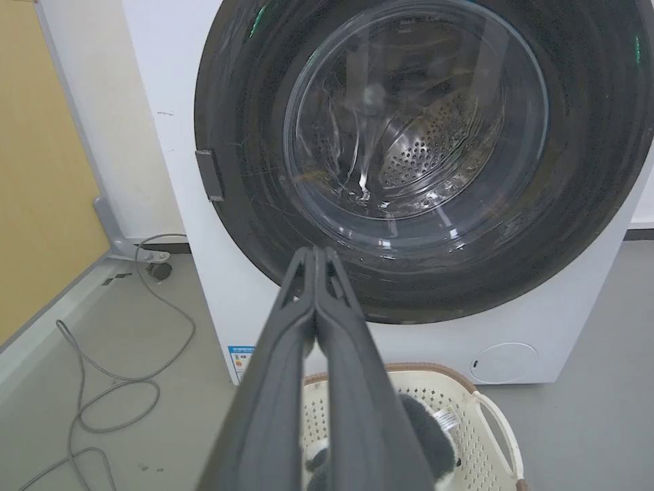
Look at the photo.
In the depth comparison of the washing machine @ (216, 272) and point (157, 256), the closer one is the washing machine @ (216, 272).
In the depth comparison of point (95, 65) and point (405, 142), the closer one is point (405, 142).
In the depth comparison of point (598, 206) and point (484, 241), the closer one is point (598, 206).
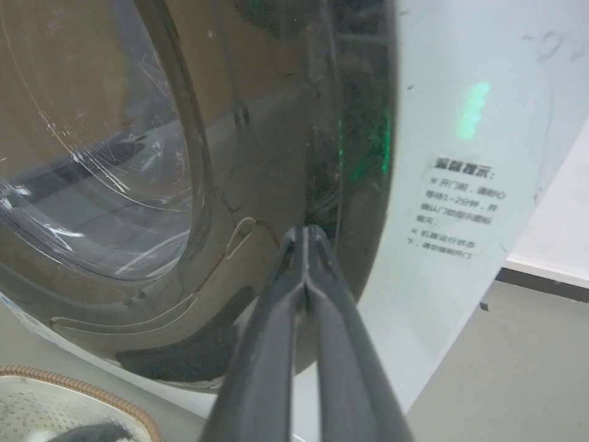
In the depth comparison of point (48, 419) and point (538, 402), the closer one is point (48, 419).
In the depth comparison of point (571, 223) and point (588, 425), the closer one is point (588, 425).
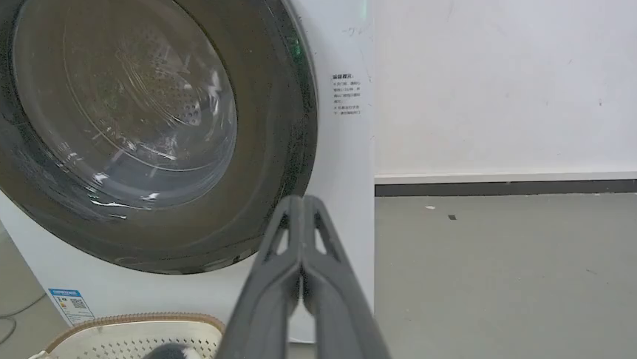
In the depth comparison of point (69, 270) and the washing machine @ (345, 144), the closer one is the washing machine @ (345, 144).
In the depth comparison of point (35, 42) and point (107, 191), the closer one is point (35, 42).
